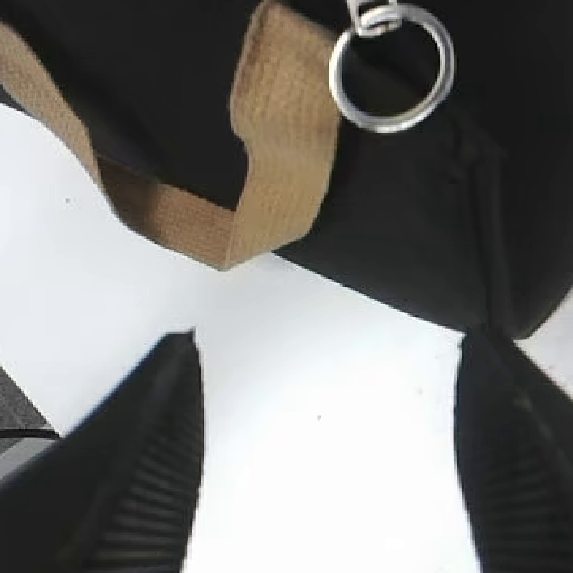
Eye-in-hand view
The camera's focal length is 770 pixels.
The zipper at [374, 22] — how far ahead of the fingertips along the approach axis?
6.1cm

Shift the hand to face the zipper at [374, 22]: how much over and up or down?
right: 1.0cm, up: 4.6cm

